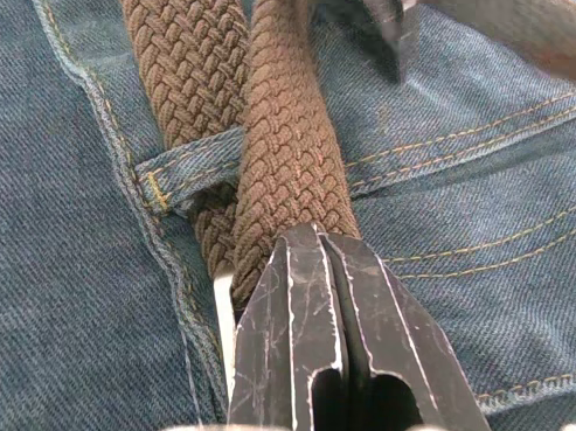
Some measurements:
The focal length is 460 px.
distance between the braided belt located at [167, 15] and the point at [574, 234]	12.0 cm
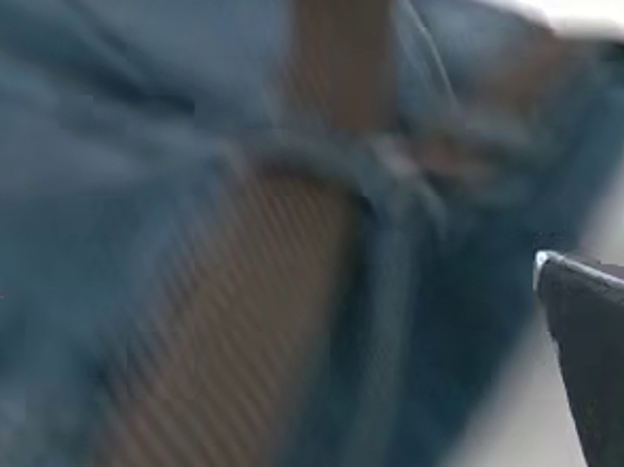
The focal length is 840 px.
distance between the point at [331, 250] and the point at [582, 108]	17.4 cm
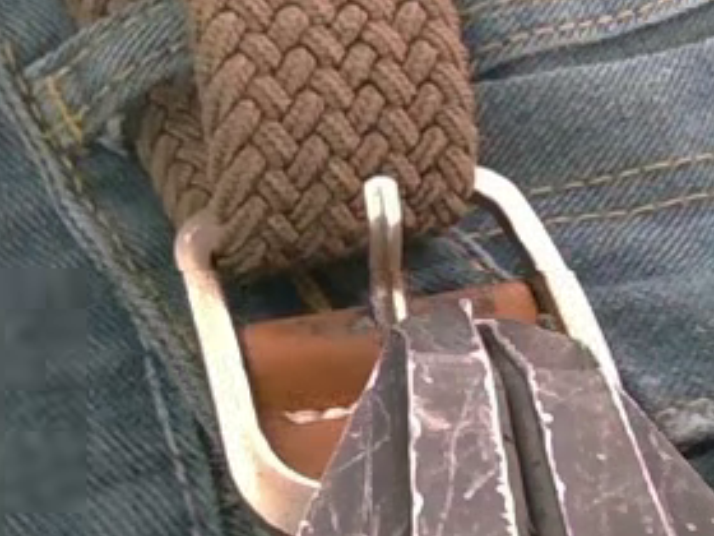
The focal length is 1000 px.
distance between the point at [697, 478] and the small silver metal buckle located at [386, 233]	4.2 cm
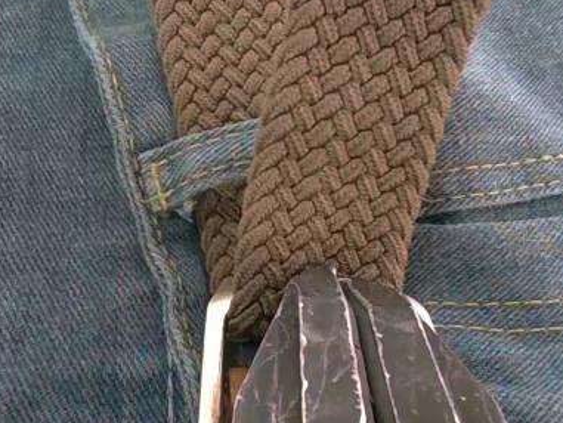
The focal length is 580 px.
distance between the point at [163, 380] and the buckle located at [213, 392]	1.3 cm
